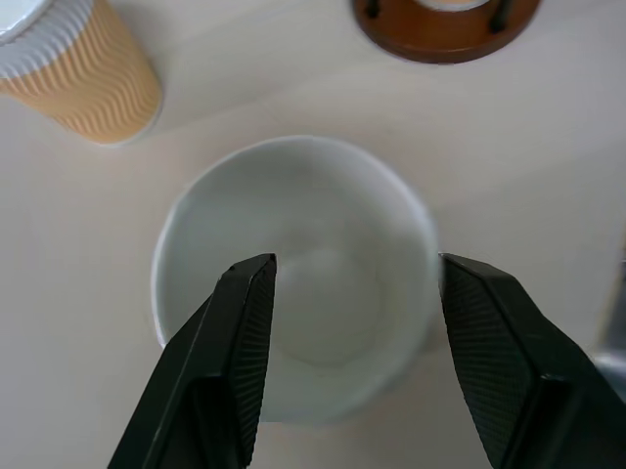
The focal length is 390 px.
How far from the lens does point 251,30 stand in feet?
0.78

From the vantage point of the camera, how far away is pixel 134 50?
0.19 meters

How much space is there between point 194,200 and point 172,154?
0.429 ft

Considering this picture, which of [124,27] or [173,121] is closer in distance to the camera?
[124,27]

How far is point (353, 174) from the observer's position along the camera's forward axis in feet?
0.39

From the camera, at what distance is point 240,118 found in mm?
225

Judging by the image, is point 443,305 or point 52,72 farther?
point 52,72

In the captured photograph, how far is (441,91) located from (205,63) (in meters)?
0.14

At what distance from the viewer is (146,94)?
207 mm

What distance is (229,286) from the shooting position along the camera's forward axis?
7.6 cm

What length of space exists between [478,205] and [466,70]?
0.253 ft

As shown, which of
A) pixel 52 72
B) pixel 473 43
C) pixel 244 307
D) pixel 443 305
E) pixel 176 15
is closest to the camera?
pixel 244 307

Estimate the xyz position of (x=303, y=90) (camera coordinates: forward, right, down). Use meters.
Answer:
(0.222, -0.005, -0.084)

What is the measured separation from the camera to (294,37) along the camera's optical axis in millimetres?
232

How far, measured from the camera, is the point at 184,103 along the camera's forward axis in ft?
0.77

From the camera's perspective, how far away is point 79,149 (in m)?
0.24

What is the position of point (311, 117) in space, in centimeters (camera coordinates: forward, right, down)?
(21.7, -0.1, -6.7)

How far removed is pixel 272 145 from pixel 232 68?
0.15m

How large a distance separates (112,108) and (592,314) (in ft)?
0.81

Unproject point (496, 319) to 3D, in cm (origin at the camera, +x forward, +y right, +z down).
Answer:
(7.0, 3.4, 1.5)

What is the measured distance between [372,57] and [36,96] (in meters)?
0.17

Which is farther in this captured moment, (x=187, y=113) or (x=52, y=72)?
(x=187, y=113)

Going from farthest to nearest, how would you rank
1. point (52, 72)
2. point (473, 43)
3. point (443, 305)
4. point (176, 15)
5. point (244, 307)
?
point (176, 15)
point (473, 43)
point (52, 72)
point (443, 305)
point (244, 307)
